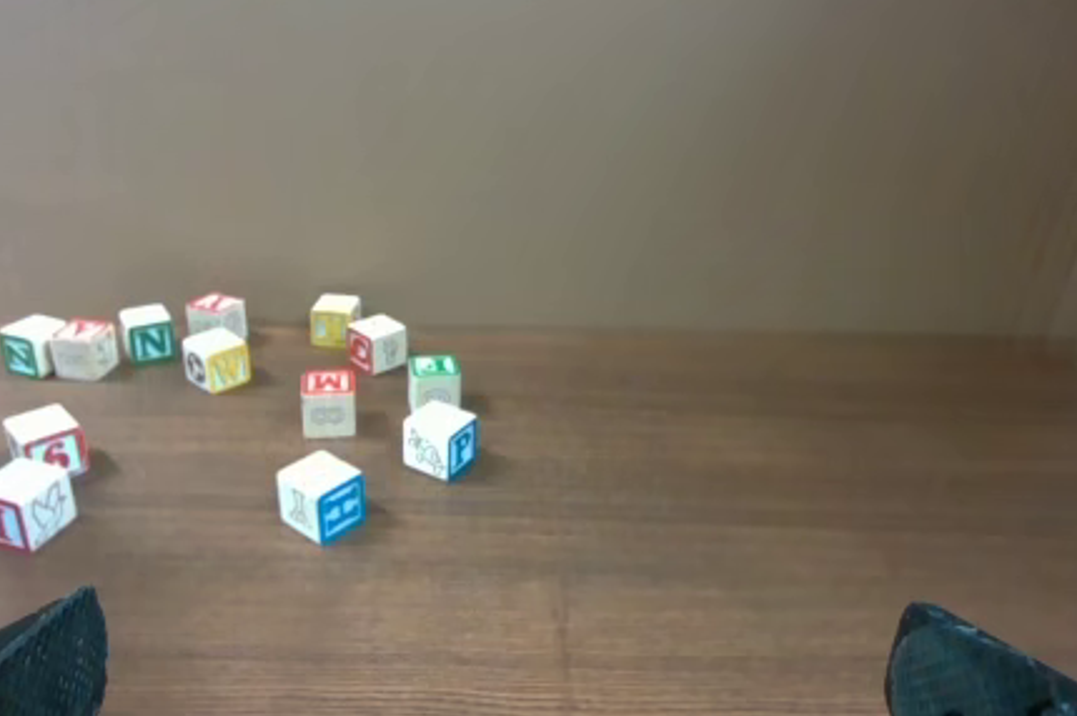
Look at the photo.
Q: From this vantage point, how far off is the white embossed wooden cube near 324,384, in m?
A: 0.485 metres.
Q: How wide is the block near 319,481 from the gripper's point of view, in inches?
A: 1.8 inches.
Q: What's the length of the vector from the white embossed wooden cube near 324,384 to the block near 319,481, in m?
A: 0.102 metres.
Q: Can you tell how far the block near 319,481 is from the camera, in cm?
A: 39.4 centimetres.
